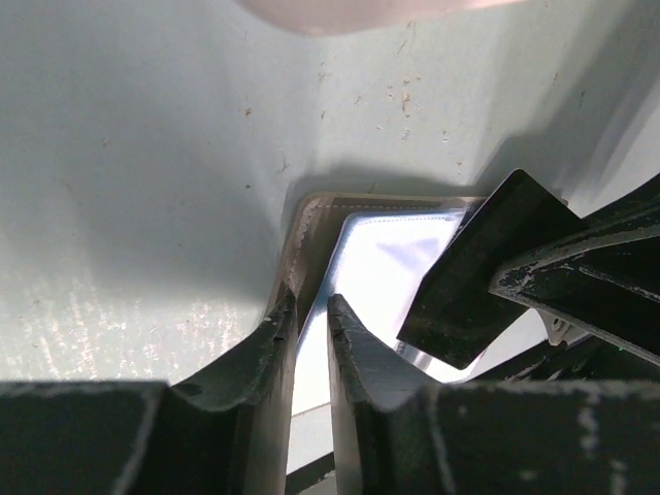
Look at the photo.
The direct distance between the surface at 122,149 and the surface at 407,104 works out to 8.2 cm.
A straight line from the surface at 305,47 to the surface at 644,371 would be 41.9 cm long.
The surface at 644,371 lies at roughly 38.5 cm from the camera.
Measured in 3D, the distance from the surface at 267,102 to the surface at 65,217 is 5.4 cm.
In this image, the surface at 305,47 is behind the surface at 218,392 by roughly 3.6 cm.
Along the camera's viewing axis, the surface at 267,102 is 10.8 cm out.
Weighing the surface at 407,104 against the surface at 122,149 for camera distance, the nearer is the surface at 122,149.
The surface at 65,217 is at a depth of 9.6 cm.
